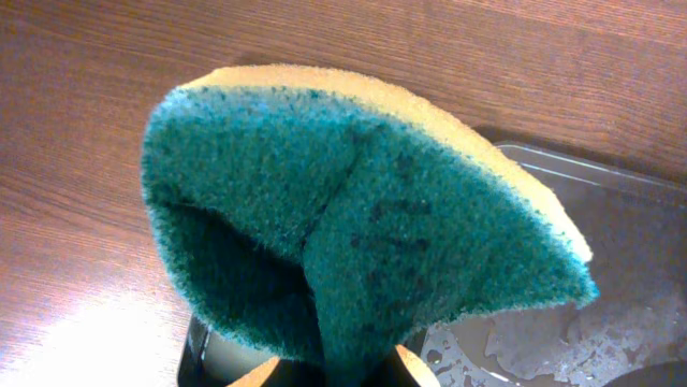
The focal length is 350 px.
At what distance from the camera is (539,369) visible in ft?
1.028

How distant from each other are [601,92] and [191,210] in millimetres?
378

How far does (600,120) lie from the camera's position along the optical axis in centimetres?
31.7

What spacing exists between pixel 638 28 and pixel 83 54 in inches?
20.38

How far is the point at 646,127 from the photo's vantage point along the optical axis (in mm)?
317

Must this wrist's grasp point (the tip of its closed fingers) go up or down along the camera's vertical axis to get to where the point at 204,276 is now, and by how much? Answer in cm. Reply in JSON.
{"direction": "up", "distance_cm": 1.7}

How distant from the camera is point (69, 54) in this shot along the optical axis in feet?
1.068

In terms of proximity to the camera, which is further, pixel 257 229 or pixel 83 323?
pixel 83 323

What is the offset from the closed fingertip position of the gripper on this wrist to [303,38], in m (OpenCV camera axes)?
(-0.037, -0.178, 0.227)

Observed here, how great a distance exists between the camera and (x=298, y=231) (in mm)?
71

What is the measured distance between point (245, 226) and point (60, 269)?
14.09 inches

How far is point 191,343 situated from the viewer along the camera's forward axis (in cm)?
29.7

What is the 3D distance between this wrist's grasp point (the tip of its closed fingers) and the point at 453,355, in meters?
0.266

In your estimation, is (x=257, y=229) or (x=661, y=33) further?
(x=661, y=33)

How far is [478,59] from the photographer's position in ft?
1.050

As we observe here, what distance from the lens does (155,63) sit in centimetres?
32.4

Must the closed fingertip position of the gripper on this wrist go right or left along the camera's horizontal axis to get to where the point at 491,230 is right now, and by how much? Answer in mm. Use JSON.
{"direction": "right", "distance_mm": 27}

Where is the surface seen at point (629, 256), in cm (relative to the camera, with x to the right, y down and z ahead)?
(25.9, 5.7, 31.3)

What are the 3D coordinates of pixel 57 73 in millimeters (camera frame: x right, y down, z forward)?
(-271, -113, 325)

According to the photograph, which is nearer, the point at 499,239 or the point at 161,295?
the point at 499,239

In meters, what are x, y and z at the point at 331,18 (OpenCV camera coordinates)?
(-0.012, -0.163, 0.322)

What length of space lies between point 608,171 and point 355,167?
1.126 ft

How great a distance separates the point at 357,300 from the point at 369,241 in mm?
12

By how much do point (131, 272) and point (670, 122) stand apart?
20.31 inches

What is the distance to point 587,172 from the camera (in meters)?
0.312
